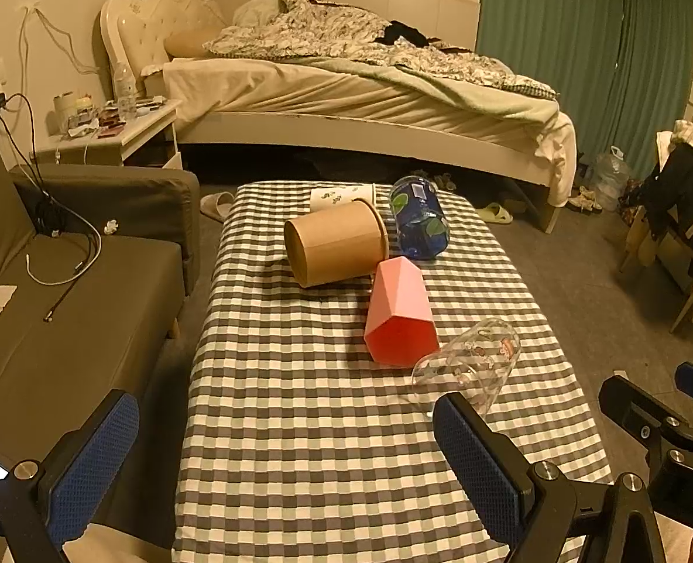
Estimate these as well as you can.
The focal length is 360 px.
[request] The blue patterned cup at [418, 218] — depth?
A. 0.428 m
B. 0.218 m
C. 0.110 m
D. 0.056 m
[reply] A. 0.428 m
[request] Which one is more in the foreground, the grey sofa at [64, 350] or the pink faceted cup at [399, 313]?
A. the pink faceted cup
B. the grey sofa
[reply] A. the pink faceted cup
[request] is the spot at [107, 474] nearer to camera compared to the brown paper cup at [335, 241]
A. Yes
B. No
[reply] A. Yes
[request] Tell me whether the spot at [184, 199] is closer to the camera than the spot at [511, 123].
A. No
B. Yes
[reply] B. Yes
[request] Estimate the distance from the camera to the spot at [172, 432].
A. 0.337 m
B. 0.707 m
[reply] B. 0.707 m
